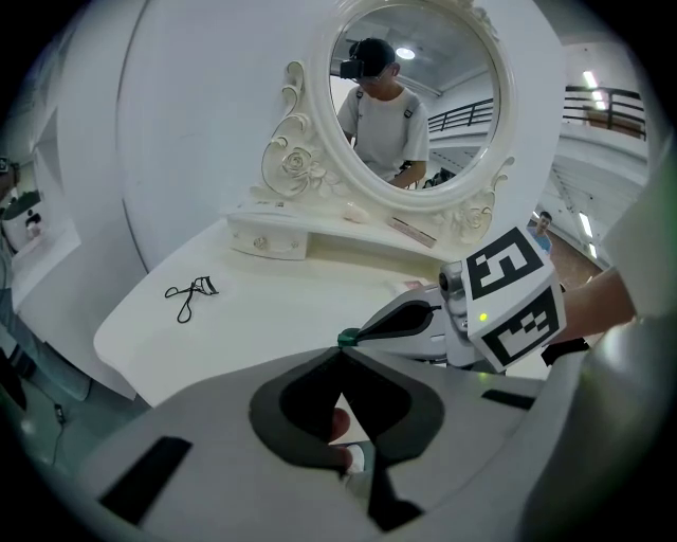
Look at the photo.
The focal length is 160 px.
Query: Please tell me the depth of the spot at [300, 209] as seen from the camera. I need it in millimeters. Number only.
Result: 332
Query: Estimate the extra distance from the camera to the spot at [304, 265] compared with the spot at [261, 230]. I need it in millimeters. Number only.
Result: 52
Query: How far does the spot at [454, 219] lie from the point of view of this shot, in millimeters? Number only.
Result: 387
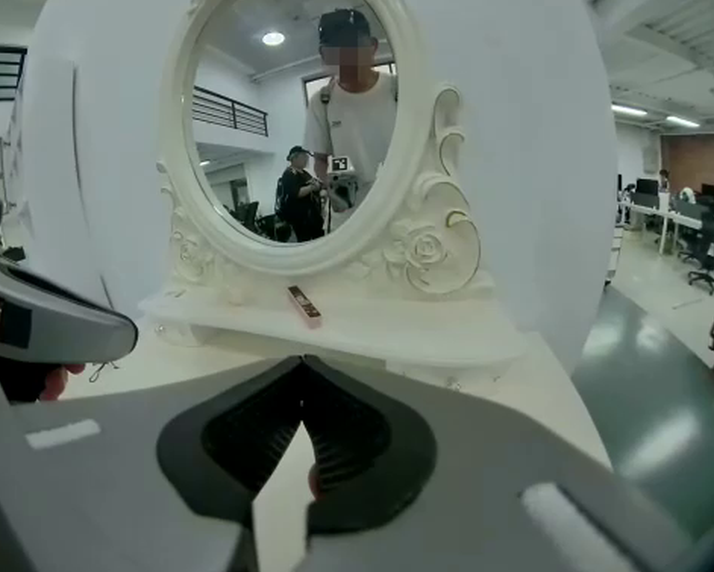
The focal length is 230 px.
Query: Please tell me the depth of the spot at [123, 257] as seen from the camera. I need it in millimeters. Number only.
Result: 572
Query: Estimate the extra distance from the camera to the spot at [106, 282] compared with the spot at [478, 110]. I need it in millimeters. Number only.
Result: 420
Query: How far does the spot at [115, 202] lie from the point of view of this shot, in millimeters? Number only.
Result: 476
